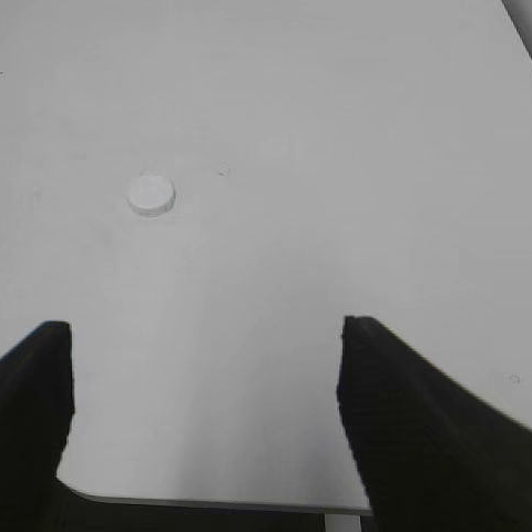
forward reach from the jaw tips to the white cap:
33.5cm
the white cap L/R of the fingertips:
left
